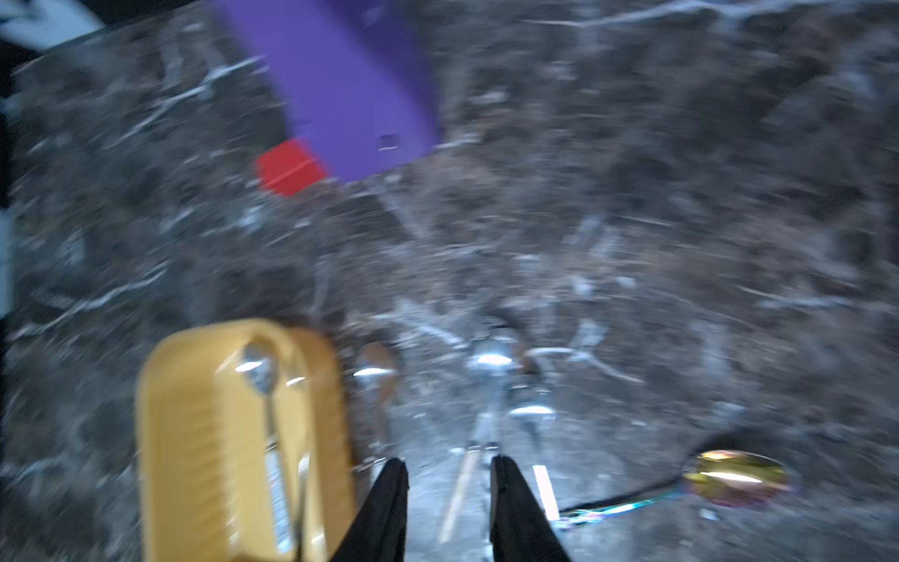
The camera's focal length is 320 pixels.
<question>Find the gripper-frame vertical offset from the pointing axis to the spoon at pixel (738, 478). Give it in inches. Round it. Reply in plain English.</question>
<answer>The gripper's vertical error to the spoon at pixel (738, 478), expressed in its own frame, is 4 in down.</answer>
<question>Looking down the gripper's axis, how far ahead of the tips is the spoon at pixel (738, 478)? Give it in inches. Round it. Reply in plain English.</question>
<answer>The gripper's remaining advance to be level with the spoon at pixel (738, 478) is 3 in.</answer>
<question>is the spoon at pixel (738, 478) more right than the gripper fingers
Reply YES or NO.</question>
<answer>YES.</answer>
